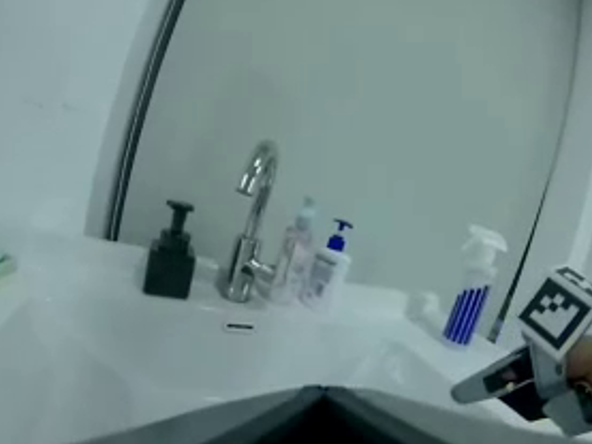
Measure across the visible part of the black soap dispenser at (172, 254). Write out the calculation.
Real size: about 13.8 cm
Edge pixels: (165, 295), (183, 202)
Size in the image = sqrt((183 - 165)^2 + (295 - 202)^2) = 95 px
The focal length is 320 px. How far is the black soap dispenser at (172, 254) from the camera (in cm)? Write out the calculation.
Depth = focal length * real size / size in the image = 320 * 13.8 / 95 = 46.5 cm
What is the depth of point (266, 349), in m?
0.500
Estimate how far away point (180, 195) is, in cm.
68.1
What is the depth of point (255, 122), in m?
0.720
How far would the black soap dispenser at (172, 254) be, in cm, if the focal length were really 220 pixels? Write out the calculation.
Depth = focal length * real size / size in the image = 220 * 13.8 / 95 = 32.0 cm
